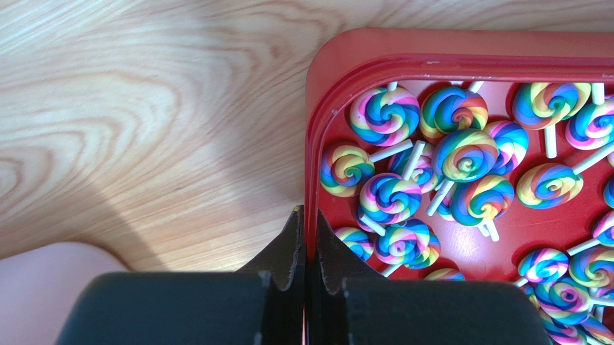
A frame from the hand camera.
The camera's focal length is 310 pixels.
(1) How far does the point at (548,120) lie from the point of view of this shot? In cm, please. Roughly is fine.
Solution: 13 centimeters
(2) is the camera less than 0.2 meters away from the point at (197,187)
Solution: yes
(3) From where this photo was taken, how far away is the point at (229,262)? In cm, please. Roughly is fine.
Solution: 18 centimeters
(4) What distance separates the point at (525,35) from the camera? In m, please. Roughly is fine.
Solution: 0.11 meters
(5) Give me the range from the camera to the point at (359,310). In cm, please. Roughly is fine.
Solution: 3 centimeters
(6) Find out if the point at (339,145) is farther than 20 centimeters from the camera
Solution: no
